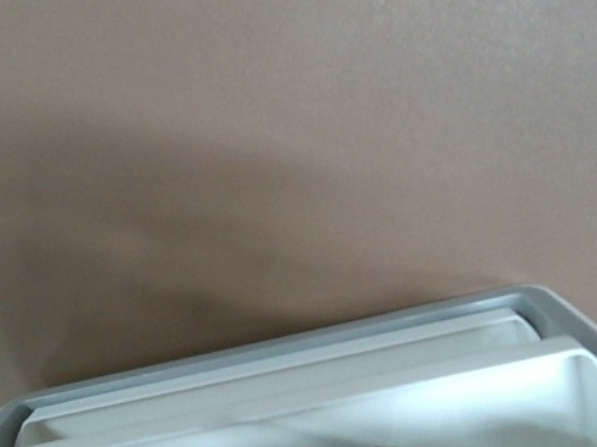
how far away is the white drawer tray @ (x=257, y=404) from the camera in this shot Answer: 20.0 centimeters from the camera.
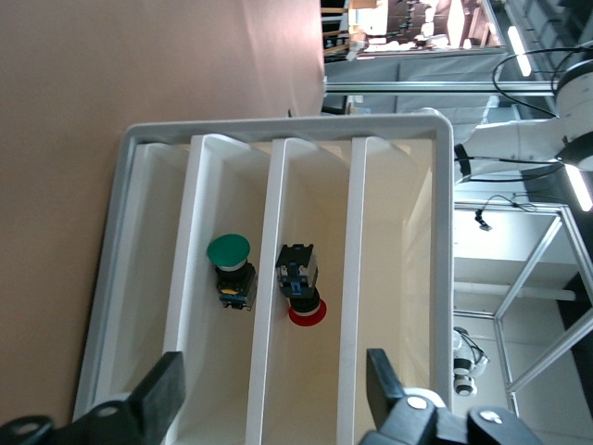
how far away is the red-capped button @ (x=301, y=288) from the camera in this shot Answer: 31.9 centimeters from the camera.
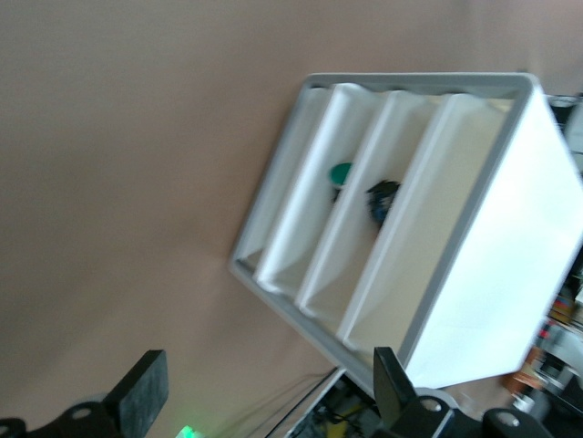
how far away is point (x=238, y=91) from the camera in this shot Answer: 42.5 centimeters from the camera.
